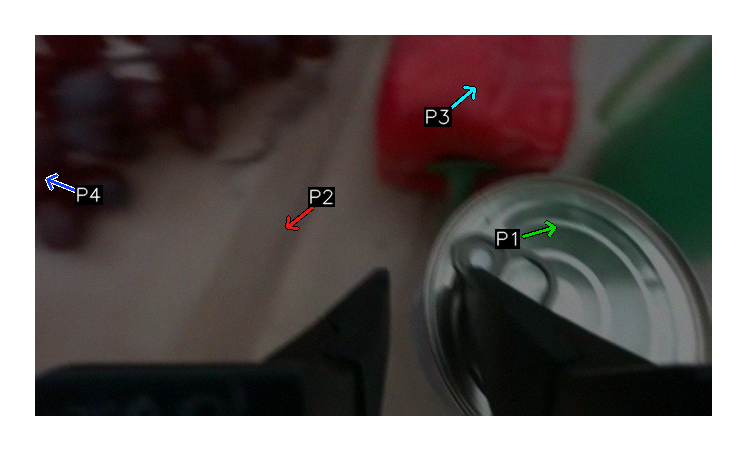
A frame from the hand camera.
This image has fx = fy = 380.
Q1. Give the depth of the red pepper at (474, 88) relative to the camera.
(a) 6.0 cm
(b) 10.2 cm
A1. b

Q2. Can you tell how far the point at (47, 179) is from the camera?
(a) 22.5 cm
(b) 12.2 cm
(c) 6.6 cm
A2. b

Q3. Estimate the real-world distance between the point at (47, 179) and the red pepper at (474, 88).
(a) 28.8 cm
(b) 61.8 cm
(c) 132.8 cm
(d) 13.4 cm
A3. d

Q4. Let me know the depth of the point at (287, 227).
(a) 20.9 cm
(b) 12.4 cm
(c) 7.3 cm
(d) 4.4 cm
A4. b

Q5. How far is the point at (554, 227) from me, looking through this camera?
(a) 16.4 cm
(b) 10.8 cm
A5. b

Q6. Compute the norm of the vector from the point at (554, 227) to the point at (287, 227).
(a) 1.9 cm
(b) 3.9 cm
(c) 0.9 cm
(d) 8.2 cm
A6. d

